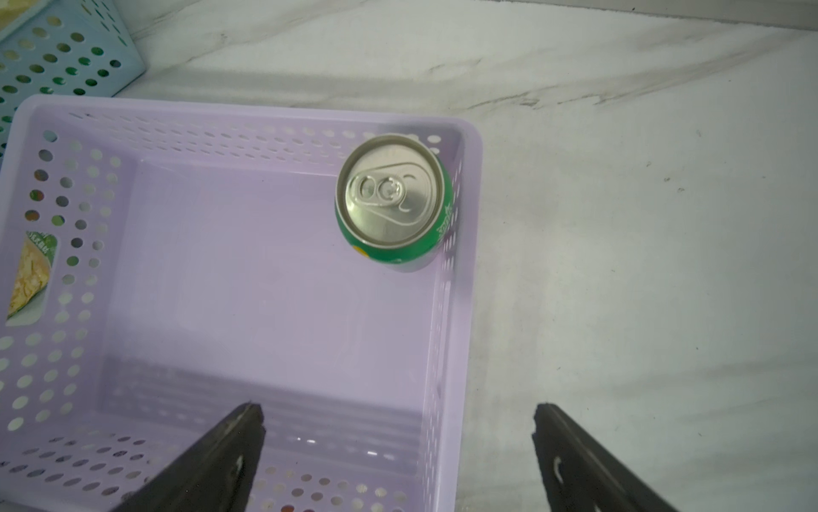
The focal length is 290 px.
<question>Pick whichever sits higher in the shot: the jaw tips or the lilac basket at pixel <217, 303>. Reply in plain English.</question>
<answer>The lilac basket at pixel <217, 303> is higher in the shot.</answer>
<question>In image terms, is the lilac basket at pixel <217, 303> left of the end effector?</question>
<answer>yes</answer>
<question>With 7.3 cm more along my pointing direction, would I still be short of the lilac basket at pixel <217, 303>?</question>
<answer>yes</answer>
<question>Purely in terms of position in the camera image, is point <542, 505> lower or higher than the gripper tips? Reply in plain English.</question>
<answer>Point <542, 505> is lower in the camera image.</answer>
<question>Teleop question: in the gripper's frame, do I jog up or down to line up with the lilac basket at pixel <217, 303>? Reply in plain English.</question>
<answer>In the end effector's frame, the vertical direction toward the lilac basket at pixel <217, 303> is down.</answer>
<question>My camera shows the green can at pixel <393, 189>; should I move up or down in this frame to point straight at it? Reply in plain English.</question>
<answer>In the wrist camera frame, the gripper points at the green can at pixel <393, 189> by going up.</answer>
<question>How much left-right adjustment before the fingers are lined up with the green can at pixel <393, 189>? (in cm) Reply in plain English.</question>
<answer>The horizontal offset in the image from the tool tip to the green can at pixel <393, 189> is 0.4 cm left.</answer>
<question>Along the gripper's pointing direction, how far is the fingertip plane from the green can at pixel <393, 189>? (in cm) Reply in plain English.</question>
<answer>The fingertips would draw level with the green can at pixel <393, 189> after a forward move of 7.9 cm.</answer>
